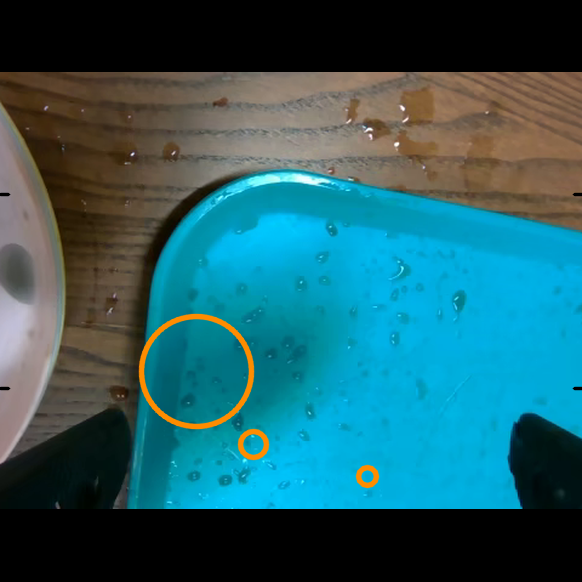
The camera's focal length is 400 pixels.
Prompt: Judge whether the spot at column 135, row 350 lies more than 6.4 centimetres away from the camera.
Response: yes

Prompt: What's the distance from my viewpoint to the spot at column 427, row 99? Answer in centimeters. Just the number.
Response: 16.3

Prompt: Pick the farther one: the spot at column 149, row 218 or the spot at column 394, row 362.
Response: spot at column 394, row 362

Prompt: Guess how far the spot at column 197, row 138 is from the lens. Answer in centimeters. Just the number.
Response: 14.2

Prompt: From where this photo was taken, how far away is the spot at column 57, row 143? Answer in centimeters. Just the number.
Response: 13.1

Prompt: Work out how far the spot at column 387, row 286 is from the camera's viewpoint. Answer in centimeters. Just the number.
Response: 17.3

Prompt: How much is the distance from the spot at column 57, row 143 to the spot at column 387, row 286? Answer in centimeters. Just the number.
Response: 13.3

